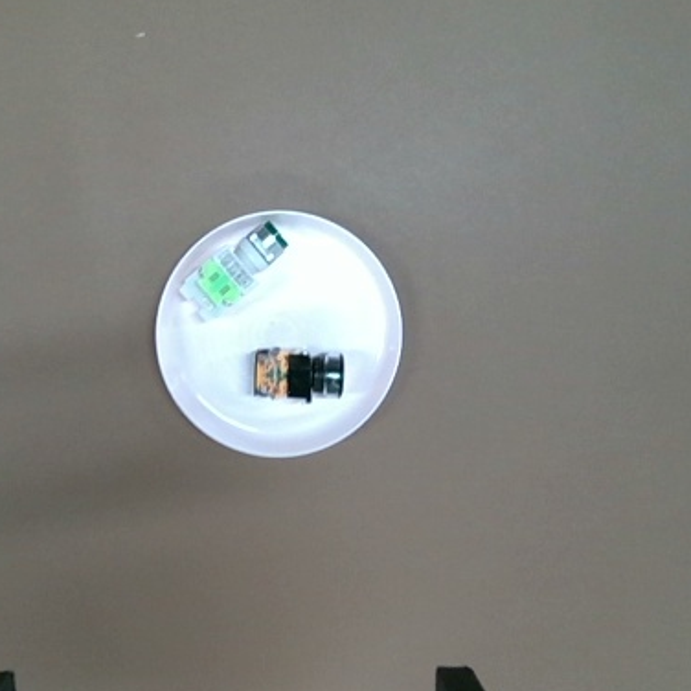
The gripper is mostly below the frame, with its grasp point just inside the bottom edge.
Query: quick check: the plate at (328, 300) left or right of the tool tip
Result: right
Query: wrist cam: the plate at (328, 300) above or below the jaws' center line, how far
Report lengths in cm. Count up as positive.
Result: +10.9
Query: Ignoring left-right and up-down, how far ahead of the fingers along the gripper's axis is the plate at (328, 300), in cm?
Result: 39.1
